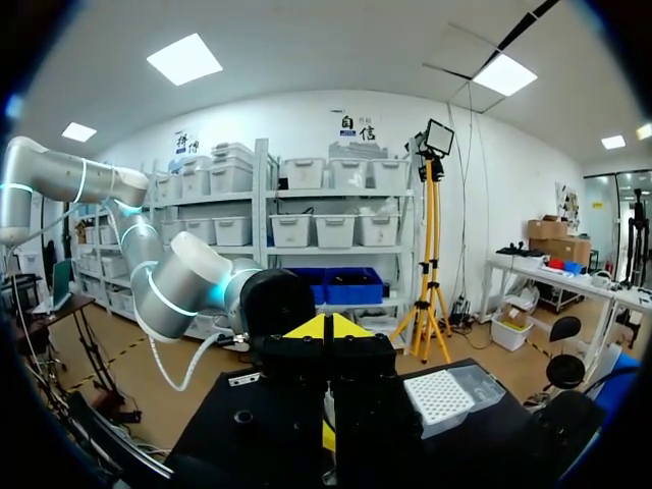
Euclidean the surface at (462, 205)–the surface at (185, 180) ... 277.7 cm
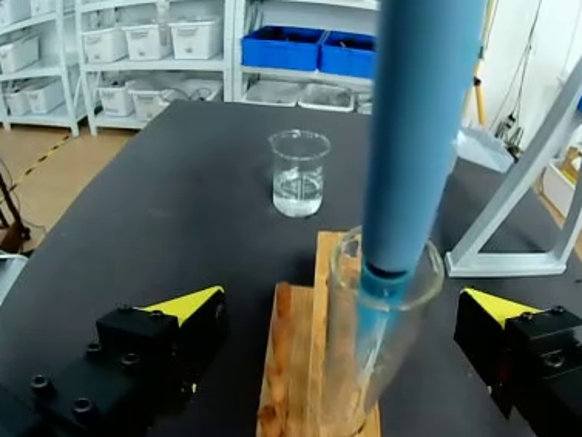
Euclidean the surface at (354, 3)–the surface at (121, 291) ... 159.4 cm
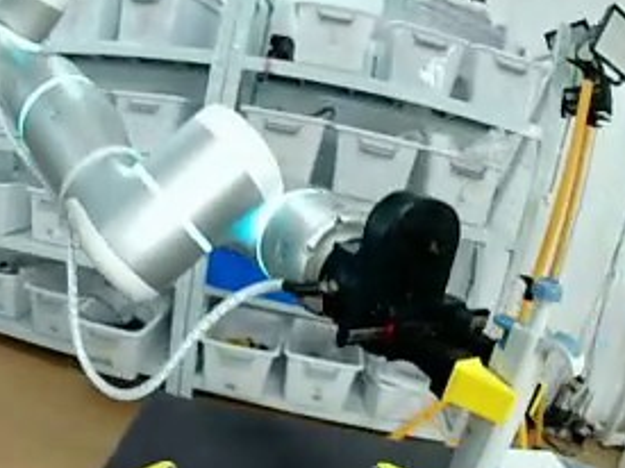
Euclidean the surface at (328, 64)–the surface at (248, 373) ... 118.6 cm
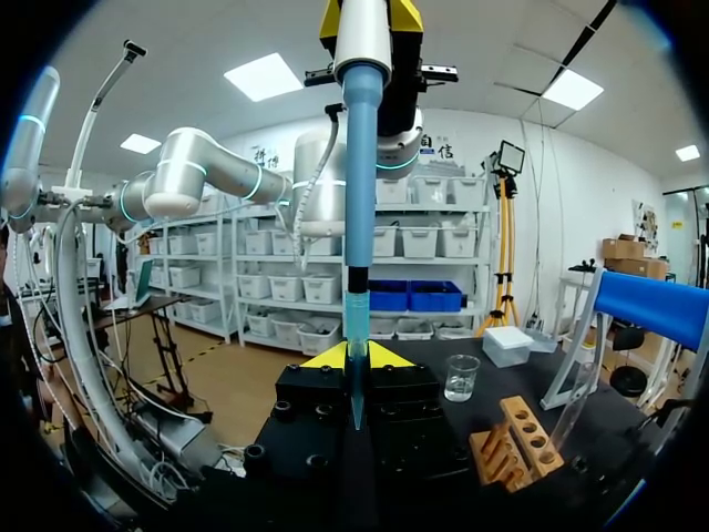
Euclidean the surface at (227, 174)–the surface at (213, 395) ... 161.6 cm
